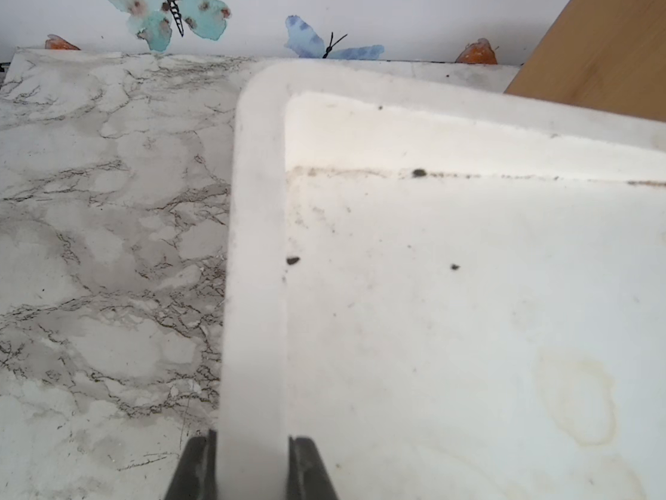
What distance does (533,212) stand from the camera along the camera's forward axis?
159 millimetres

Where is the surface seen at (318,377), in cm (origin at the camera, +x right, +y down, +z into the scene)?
(-0.5, 3.3, 11.5)

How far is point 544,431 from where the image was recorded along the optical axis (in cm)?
12.9

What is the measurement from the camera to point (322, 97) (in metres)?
0.122

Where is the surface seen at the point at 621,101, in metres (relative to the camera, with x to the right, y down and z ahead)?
(0.158, -0.081, 0.266)

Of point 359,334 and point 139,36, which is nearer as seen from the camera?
point 359,334

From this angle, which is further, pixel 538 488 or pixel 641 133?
pixel 641 133

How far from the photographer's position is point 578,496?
126 millimetres

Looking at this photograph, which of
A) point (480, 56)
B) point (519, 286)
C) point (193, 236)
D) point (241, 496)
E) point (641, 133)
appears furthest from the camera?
point (480, 56)

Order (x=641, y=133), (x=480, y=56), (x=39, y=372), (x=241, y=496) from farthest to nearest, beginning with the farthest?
(x=480, y=56) → (x=39, y=372) → (x=641, y=133) → (x=241, y=496)

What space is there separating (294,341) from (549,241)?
0.311 feet

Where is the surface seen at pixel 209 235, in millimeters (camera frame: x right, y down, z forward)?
(-126, -14, 389)

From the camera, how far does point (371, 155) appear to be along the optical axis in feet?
0.472

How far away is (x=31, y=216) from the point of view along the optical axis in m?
0.350

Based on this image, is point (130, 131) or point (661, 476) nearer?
point (661, 476)

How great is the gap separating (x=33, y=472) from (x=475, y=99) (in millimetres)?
372

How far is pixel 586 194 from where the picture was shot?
16.9cm

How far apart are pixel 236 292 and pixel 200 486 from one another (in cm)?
3.7

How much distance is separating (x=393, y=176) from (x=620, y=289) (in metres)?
0.080

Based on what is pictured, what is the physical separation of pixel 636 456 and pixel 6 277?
432mm

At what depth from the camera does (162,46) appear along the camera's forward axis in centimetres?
46.3

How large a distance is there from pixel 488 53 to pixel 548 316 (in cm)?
51.7

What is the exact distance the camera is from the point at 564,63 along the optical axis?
30.0cm
